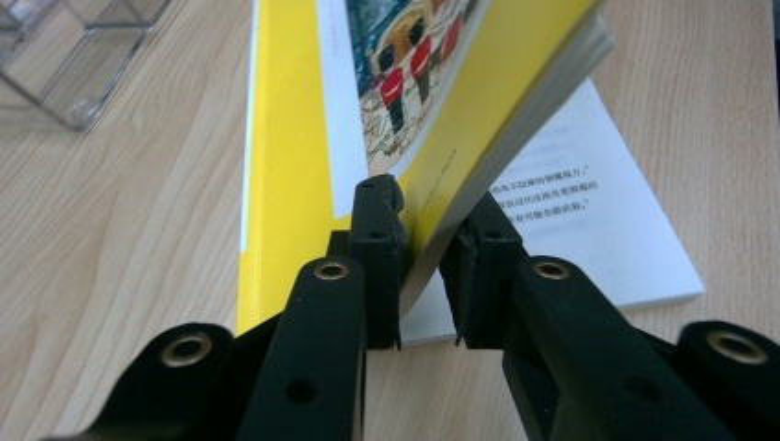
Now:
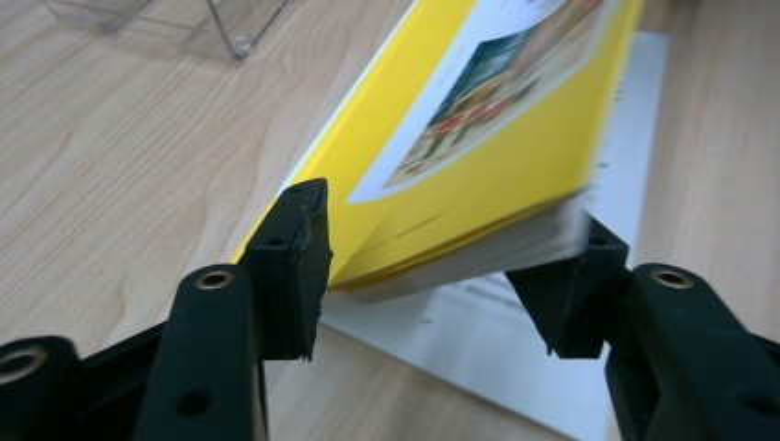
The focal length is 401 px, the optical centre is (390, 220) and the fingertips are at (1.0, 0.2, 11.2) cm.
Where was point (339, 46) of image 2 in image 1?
[195, 91]
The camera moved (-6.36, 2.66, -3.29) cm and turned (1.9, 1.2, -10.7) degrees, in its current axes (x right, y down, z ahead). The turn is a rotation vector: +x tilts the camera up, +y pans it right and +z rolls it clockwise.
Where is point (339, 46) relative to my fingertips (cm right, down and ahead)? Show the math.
In image 1: (195, 91)
Lens distortion: small
Without the rotation = (195, 91) rotated by (-1.9, -1.2, 10.7) degrees = (213, 70)
Disparity in x = 213 - 339 = -126 px
Pixels from centre = 213 - 390 = -177 px
Depth = (focal length * move right - pixels from centre * move ahead) / disparity = (401 * (-6.36) - (-177) * (-3.29)) / (-126) = (-2550.36 - 582.33) / (-126) = -3132.69 / (-126) = 24.9 cm
Right of the camera = (x - centre x) * depth / focal length = (339 - 390) * 24.9 / 401 = -3.2 cm
Down from the camera = (y - centre y) * depth / focal length = (46 - 220) * 24.9 / 401 = -10.8 cm
From the fingertips = (right, down, depth) - fingertips = (-3.2, -10.8, 24.9) - (1.0, 0.2, 11.2) = (-4.2, -11.0, 13.7) cm
Between the fingers? no
